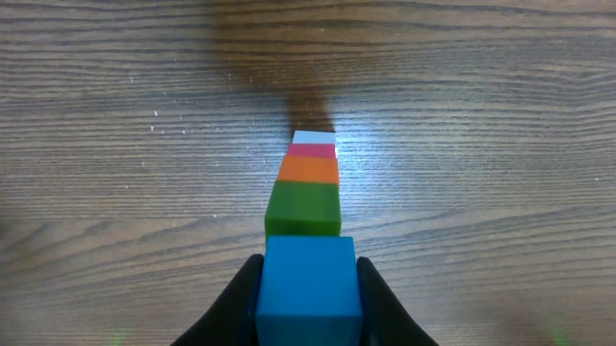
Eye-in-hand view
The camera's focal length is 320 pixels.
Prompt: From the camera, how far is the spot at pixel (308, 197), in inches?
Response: 4.5 inches

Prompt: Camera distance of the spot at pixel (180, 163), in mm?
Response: 211 millimetres

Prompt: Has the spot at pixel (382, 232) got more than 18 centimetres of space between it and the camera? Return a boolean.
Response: True

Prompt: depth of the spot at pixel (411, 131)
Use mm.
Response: 196 millimetres

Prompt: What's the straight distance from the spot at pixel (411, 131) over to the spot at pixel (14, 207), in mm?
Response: 287 millimetres

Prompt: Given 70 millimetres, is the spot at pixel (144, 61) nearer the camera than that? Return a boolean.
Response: False

